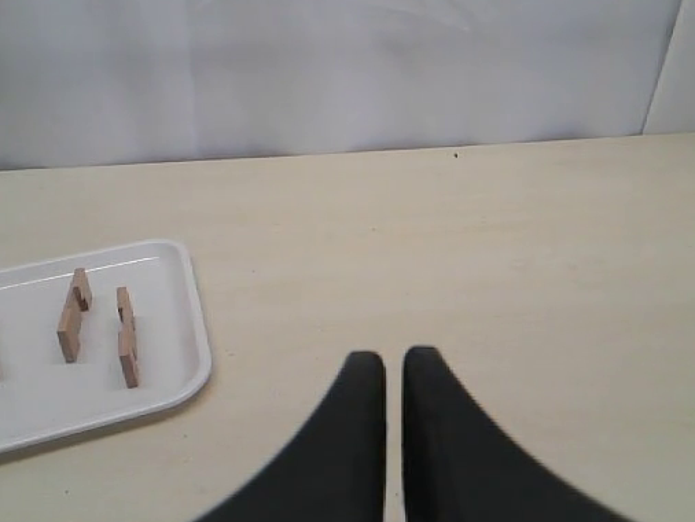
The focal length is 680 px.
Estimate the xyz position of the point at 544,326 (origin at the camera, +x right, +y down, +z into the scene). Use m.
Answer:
(0.134, 0.044, 0.459)

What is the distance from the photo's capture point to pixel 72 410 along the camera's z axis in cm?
41.0

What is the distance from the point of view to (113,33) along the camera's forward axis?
0.66 metres

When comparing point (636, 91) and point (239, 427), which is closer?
point (239, 427)

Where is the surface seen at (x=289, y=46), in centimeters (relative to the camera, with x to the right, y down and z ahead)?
(-5.8, -21.4, 67.1)

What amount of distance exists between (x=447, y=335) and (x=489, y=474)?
383 millimetres

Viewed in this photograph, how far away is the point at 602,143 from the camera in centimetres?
72.5

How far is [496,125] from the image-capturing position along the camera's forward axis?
731 millimetres

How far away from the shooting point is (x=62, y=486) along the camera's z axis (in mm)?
362

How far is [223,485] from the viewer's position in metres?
0.36

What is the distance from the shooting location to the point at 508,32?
672 millimetres

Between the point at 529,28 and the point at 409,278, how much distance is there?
320 millimetres

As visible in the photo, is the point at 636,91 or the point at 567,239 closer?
the point at 567,239

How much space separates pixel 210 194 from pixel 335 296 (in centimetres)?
21.8

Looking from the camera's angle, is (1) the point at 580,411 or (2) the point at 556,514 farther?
(1) the point at 580,411

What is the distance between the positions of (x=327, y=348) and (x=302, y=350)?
0.02m

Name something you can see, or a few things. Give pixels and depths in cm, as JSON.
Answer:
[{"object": "tray", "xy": [39, 412], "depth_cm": 41.0}]

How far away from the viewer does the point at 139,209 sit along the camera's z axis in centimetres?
63.4
